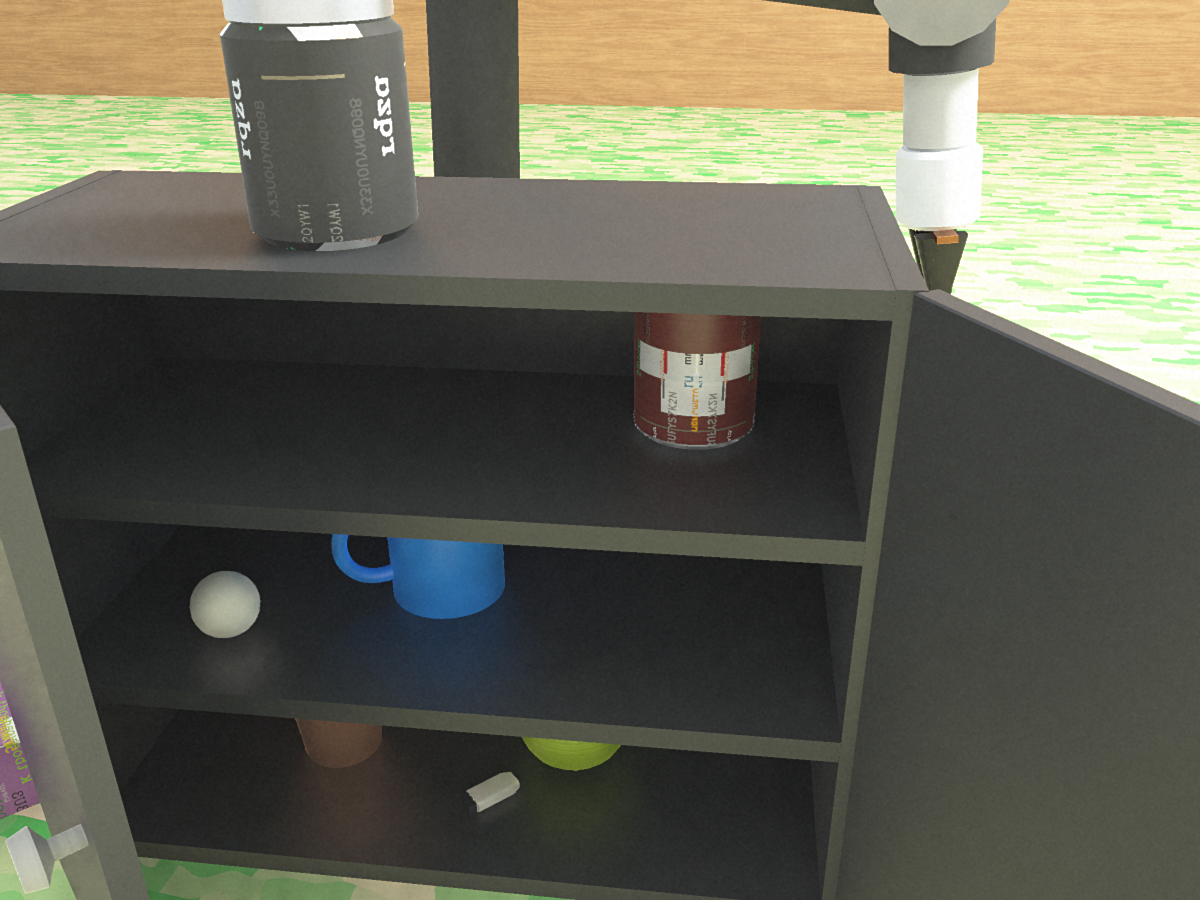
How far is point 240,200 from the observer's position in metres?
0.64

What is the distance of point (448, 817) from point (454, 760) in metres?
0.06

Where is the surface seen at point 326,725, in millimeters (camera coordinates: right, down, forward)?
(-191, 192, 747)

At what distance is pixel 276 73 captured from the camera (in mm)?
499

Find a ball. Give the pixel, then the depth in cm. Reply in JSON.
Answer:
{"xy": [224, 604], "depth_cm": 66.7}

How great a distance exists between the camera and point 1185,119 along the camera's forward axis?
3.11 metres

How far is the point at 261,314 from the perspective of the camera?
74.7cm

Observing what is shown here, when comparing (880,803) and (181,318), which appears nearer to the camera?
(880,803)

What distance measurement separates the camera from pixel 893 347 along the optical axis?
492 mm

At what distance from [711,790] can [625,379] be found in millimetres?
293

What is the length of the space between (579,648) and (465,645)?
7.3 centimetres

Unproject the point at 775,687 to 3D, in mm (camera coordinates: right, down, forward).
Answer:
(105, 143, 643)

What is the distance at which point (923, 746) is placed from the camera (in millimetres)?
537

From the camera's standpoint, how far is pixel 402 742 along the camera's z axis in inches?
31.24

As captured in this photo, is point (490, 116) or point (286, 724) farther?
point (490, 116)

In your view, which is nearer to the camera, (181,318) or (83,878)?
(83,878)

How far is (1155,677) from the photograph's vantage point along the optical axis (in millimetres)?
393

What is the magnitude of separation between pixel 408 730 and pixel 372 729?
0.133ft
